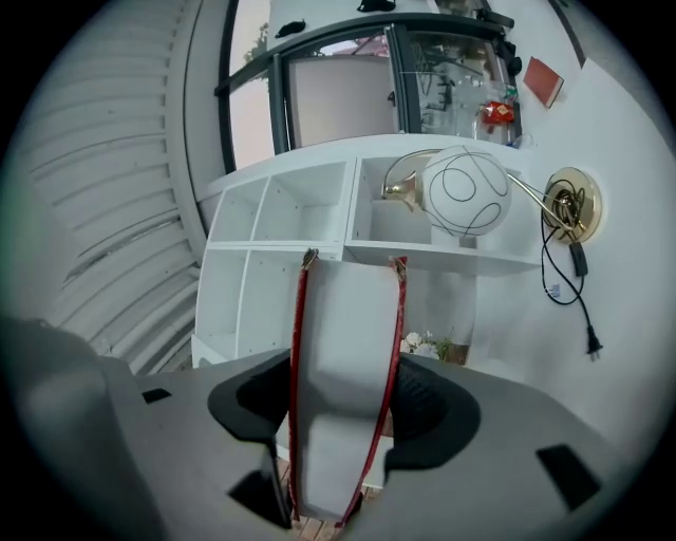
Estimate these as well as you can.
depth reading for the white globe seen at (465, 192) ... 0.16 metres
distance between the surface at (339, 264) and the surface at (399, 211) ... 0.68 metres
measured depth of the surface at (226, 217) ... 0.67 metres
